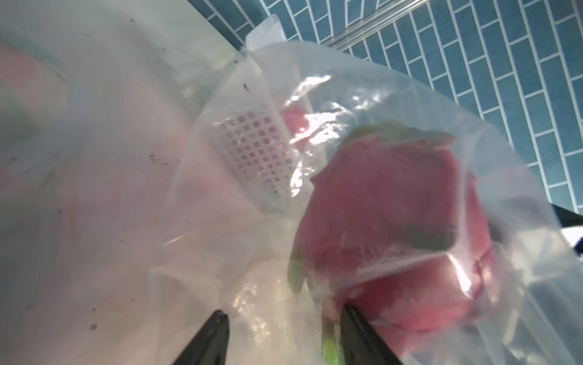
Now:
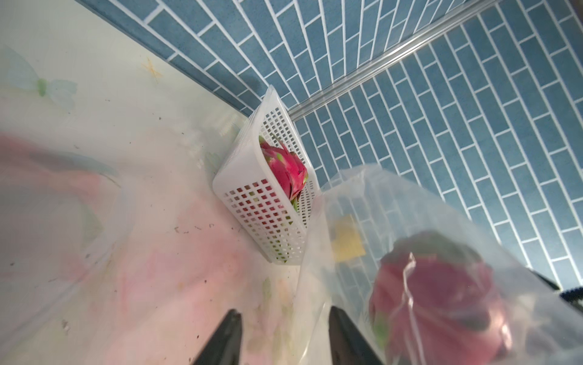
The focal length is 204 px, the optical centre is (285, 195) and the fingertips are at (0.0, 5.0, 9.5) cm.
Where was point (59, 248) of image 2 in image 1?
out of view
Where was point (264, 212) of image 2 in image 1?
[261, 155]
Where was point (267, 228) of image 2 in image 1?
[263, 175]
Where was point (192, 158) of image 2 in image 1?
[177, 83]
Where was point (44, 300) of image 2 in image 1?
out of view
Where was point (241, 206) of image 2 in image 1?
[235, 145]
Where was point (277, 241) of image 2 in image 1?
[274, 191]
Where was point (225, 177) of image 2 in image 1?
[216, 107]
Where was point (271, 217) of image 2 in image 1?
[269, 161]
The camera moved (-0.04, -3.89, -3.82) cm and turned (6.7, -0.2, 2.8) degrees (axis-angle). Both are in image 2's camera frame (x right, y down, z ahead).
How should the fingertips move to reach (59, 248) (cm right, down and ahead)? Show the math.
Match in image 1: out of view, so can't triangulate
Depth: about 13.4 cm
Right of the camera: about -14.9 cm
Down from the camera: about 3.2 cm
Offset = (right, down, depth) - fingertips = (-14.9, 3.2, 13.4) - (0.0, 5.0, 9.5) = (-14.9, -1.8, 3.9) cm
If I closed now, would that point be between the fingertips? no
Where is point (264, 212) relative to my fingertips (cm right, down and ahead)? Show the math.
Match in image 1: (261, 155)
Lens distortion: small, but non-square pixels can throw off triangulation
Depth: about 28.7 cm
Right of the camera = (x - centre x) * depth / focal length = (264 - 285) * 28.7 / 204 = -3.0 cm
Down from the camera = (y - centre y) * depth / focal length = (212 - 195) * 28.7 / 204 = 2.4 cm
Offset = (right, down, depth) - fingertips = (-3.0, 2.4, 28.7) - (0.0, 5.0, 9.5) = (-3.0, -2.6, 19.2) cm
If I closed now, would that point be between the fingertips? no
